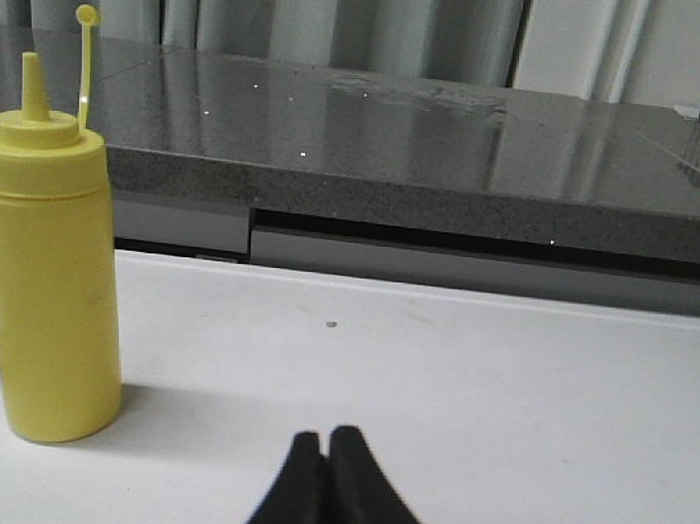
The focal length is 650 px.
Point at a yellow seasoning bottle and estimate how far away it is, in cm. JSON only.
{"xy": [37, 165], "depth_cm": 28.8}
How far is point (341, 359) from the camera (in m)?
0.468
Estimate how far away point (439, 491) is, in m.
0.358
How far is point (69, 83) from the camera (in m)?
0.740
